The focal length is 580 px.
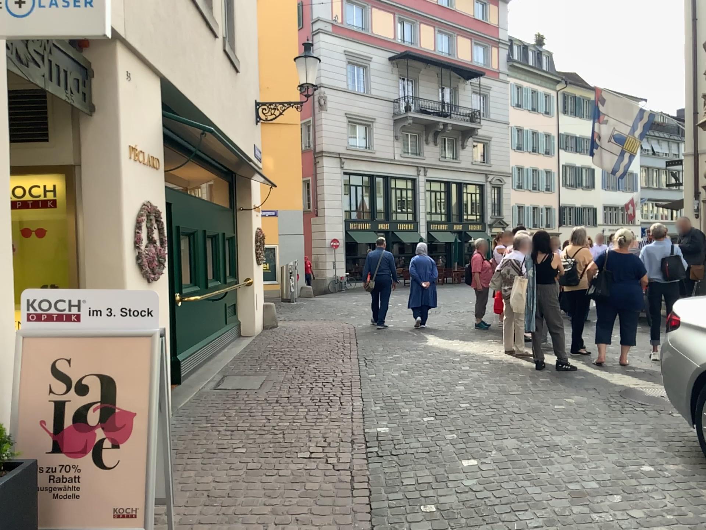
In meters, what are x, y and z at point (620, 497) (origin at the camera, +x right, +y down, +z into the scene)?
(1.52, 1.29, 3.24)

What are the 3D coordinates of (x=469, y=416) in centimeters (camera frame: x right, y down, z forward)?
(101, 126, 485)

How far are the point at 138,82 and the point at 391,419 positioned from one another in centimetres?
342

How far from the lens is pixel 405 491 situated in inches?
140

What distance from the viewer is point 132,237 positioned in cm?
448

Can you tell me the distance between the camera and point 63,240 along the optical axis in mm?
4348

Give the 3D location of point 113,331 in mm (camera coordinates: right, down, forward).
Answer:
(-1067, 301, 2652)

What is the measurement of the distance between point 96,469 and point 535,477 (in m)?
2.50

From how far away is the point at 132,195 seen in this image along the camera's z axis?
4.52m

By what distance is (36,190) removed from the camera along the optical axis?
432cm

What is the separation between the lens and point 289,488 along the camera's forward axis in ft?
11.9

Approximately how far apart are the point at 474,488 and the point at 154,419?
1968mm

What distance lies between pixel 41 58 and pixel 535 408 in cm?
447

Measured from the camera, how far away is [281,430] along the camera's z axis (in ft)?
15.5

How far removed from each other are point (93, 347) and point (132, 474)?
595 millimetres

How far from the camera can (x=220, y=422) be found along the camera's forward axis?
4.93 m

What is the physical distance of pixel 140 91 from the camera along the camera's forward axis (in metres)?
4.59

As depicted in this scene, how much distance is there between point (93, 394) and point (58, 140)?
250 centimetres
